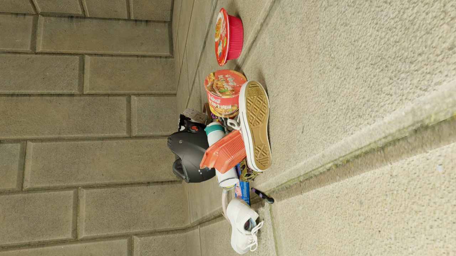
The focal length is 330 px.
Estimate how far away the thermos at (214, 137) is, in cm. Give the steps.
Opposite edges: (211, 122), (230, 189)
True size parallel to the image plane ≈ 23.5 cm
Size in the image = √((230 - 211)² + (189 - 122)²) = 70 px
Distance = focal length · true size / size in the image = 330 · 23.5 / 70 = 110.8 cm
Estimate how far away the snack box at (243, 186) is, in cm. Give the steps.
Opposite edges: (240, 162), (243, 199)
True size parallel to the image plane ≈ 12.5 cm
Size in the image = √((243 - 240)² + (199 - 162)²) = 37 px
Distance = focal length · true size / size in the image = 330 · 12.5 / 37 = 111.5 cm
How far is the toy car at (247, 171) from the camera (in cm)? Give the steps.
Opposite edges: (237, 165), (254, 179)
True size parallel to the image plane ≈ 6.5 cm
Size in the image = √((254 - 237)² + (179 - 165)²) = 22 px
Distance = focal length · true size / size in the image = 330 · 6.5 / 22 = 97.5 cm
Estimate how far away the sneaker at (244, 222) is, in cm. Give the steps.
Opposite edges: (235, 197), (244, 253)
True size parallel to the image plane ≈ 16.7 cm
Size in the image = √((244 - 235)² + (253 - 197)²) = 57 px
Distance = focal length · true size / size in the image = 330 · 16.7 / 57 = 96.7 cm
